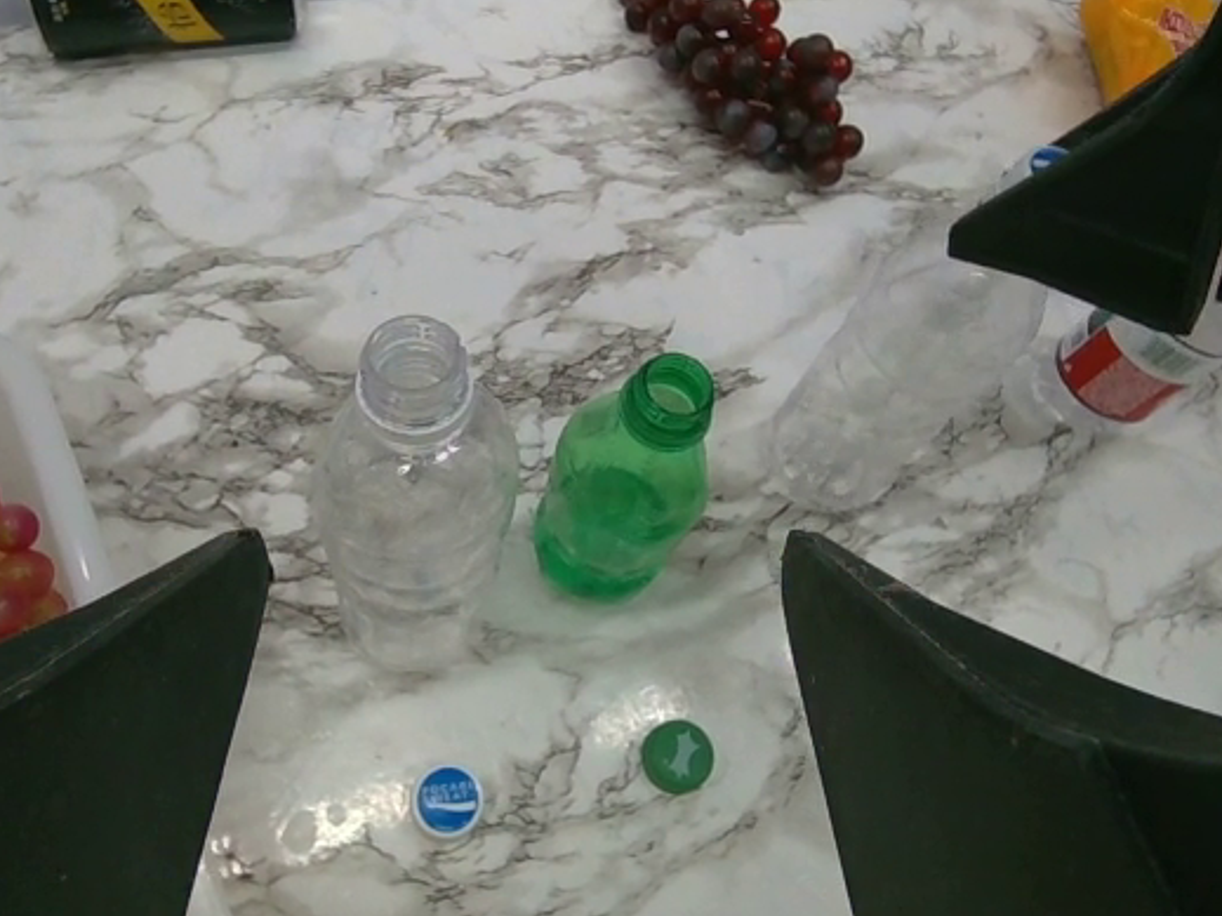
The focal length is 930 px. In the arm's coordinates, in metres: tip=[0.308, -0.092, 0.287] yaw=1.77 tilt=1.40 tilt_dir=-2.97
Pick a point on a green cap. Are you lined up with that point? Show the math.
Green cap: pixel (676, 749)
Going straight down, the gripper lands at: (456, 798)
Offset right in the image ~ 0.093 m
Offset up in the image ~ 0.021 m
Image right, in the arm's axes = (cos(yaw), sin(yaw)) = (cos(1.77), sin(1.77)) = (-0.198, 0.980)
Image up, in the arm's axes = (-sin(yaw), cos(yaw)) = (-0.980, -0.198)
Move = offset right * image right + offset up * image up = 0.093 * (-0.198, 0.980) + 0.021 * (-0.980, -0.198) = (-0.039, 0.087) m
Goal = tip + move = (0.308, -0.092) + (-0.039, 0.087) = (0.269, -0.005) m
Distance to move = sqrt((-0.039)**2 + 0.087**2) = 0.095 m
Lined up (within 0.02 m)? 0.095 >= 0.02, so no
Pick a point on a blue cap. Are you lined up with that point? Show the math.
Blue cap: pixel (446, 797)
Going straight down, the gripper lands at: (456, 798)
Offset right in the image ~ -0.004 m
Offset up in the image ~ 0.000 m
Image right, in the arm's axes = (cos(yaw), sin(yaw)) = (cos(1.77), sin(1.77)) = (-0.198, 0.980)
Image up, in the arm's axes = (-sin(yaw), cos(yaw)) = (-0.980, -0.198)
Move = offset right * image right + offset up * image up = -0.004 * (-0.198, 0.980) + 0.000 * (-0.980, -0.198) = (0.001, -0.004) m
Goal = tip + move = (0.308, -0.092) + (0.001, -0.004) = (0.309, -0.096) m
Distance to move = sqrt(0.001**2 + (-0.004)**2) = 0.004 m
Lined up (within 0.02 m)? 0.004 < 0.02, so yes
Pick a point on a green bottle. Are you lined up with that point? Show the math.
Green bottle: pixel (629, 490)
Going straight down, the gripper lands at: (456, 798)
Offset right in the image ~ 0.052 m
Offset up in the image ~ 0.087 m
Image right, in the arm's axes = (cos(yaw), sin(yaw)) = (cos(1.77), sin(1.77)) = (-0.198, 0.980)
Image up, in the arm's axes = (-sin(yaw), cos(yaw)) = (-0.980, -0.198)
Move = offset right * image right + offset up * image up = 0.052 * (-0.198, 0.980) + 0.087 * (-0.980, -0.198) = (-0.096, 0.034) m
Goal = tip + move = (0.308, -0.092) + (-0.096, 0.034) = (0.212, -0.058) m
Distance to move = sqrt((-0.096)**2 + 0.034**2) = 0.102 m
Lined up (within 0.02 m)? 0.102 >= 0.02, so no
